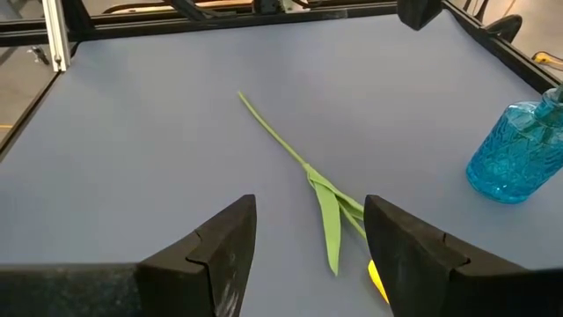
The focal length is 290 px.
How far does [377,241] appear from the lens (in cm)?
9.3

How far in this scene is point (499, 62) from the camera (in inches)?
18.77

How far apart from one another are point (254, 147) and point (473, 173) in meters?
0.25

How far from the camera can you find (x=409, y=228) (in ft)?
0.26

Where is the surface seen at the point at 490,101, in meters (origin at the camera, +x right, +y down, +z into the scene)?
(0.294, -0.083, 0.409)

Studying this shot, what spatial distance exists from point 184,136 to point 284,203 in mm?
168

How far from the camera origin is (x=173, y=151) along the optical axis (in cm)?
35.8

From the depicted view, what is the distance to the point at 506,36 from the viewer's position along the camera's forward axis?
0.51 metres

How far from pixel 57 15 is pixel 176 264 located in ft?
2.07

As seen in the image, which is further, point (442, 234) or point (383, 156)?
point (383, 156)

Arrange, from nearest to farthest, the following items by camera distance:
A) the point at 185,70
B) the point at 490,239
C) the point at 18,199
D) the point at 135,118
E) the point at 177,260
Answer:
1. the point at 177,260
2. the point at 490,239
3. the point at 18,199
4. the point at 135,118
5. the point at 185,70

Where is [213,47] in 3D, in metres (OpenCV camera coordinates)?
(-0.137, -0.210, 0.532)

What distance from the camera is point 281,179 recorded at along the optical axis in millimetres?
325

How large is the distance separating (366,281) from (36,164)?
0.40 m

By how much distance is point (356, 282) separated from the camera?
249 millimetres

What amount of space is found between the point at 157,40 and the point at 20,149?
305 millimetres

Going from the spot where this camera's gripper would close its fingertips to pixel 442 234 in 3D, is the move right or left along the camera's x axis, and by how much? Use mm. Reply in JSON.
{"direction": "right", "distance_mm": 30}

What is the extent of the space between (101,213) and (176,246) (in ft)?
0.96

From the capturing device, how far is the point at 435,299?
6.5 cm

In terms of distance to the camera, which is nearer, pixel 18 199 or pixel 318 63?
pixel 18 199

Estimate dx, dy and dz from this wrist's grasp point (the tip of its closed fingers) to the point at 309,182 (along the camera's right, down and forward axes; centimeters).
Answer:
(1.5, 0.7, 21.3)

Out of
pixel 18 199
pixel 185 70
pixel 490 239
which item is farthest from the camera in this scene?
pixel 185 70

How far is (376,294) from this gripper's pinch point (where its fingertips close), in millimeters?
176

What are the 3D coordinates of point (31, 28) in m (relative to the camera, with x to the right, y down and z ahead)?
(-0.510, -0.261, 0.565)

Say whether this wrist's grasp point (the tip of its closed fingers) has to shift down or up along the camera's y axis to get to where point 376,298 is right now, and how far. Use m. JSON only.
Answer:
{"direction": "down", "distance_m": 0.098}

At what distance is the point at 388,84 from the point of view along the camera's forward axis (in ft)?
1.45

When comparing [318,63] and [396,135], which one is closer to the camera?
[396,135]
